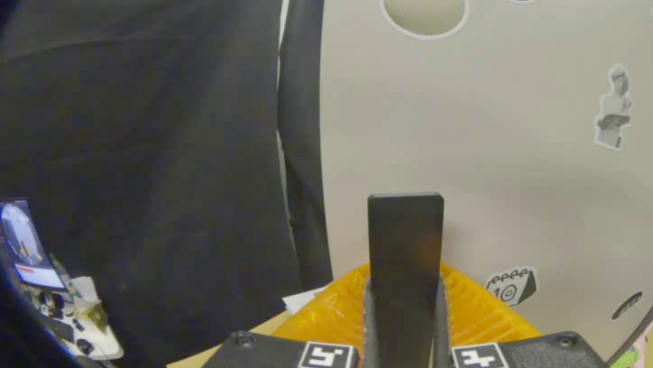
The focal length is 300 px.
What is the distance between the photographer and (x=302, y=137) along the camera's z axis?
121.2 cm

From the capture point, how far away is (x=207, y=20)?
0.947 metres

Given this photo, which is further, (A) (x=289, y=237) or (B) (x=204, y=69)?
(A) (x=289, y=237)

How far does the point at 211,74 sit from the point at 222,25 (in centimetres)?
24.1

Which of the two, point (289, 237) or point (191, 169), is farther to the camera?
point (289, 237)

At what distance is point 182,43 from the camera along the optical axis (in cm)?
91.2

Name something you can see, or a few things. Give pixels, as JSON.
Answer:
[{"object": "bust-statue sticker", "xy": [613, 106]}, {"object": "door handle", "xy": [405, 276]}, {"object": "pale round ball sticker", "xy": [423, 4]}, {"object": "lit screen", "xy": [24, 243]}, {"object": "little calendar-looking sticker", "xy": [512, 286]}, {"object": "shoe cabinet door", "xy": [514, 123]}]

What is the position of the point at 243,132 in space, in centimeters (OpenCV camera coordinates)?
(-34.5, -23.1, 116.3)

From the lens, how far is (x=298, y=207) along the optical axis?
4.341 ft

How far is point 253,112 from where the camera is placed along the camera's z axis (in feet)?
3.850

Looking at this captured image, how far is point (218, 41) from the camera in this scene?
100.6 cm

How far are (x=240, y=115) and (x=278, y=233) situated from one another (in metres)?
0.596

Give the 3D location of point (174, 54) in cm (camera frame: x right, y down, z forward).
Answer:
(-61.4, -51.7, 90.8)

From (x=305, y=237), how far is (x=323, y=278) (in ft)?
0.783

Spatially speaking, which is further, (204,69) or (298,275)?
(298,275)

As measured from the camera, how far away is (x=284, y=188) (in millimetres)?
1331

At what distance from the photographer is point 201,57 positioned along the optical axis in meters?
0.981

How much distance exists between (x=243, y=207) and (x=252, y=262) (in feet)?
0.911
